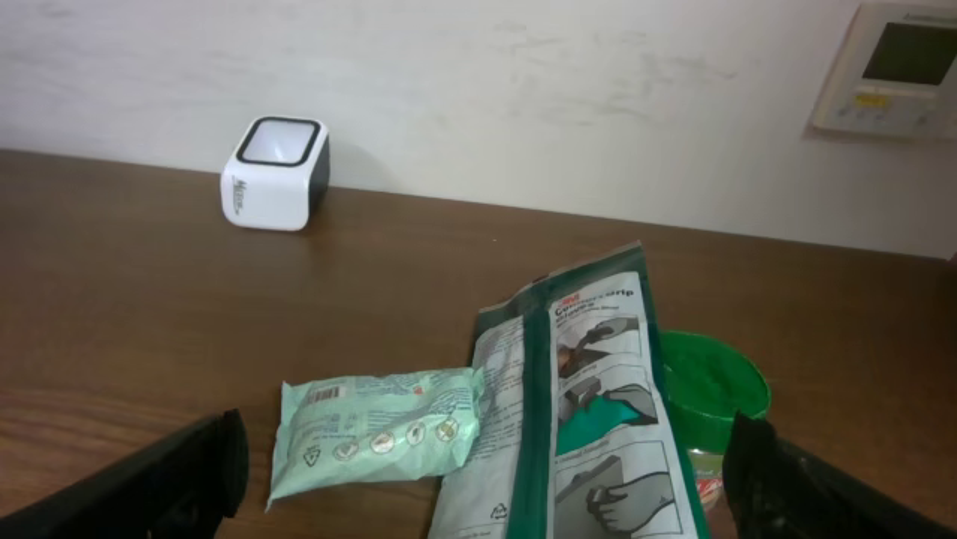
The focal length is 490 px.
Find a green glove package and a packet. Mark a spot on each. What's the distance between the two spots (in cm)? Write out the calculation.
Green glove package: at (370, 428), depth ~ 26.5 cm
Packet: at (576, 472), depth ~ 20.8 cm
Gap across the image ~ 10.1 cm
Depth gap = 26.5 - 20.8 = 5.7 cm
Distance = sqrt(gap across the image**2 + depth gap**2) = sqrt(10.1**2 + 5.7**2) = 11.6 cm
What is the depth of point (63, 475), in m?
0.257
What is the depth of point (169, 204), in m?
0.541
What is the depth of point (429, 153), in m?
0.600
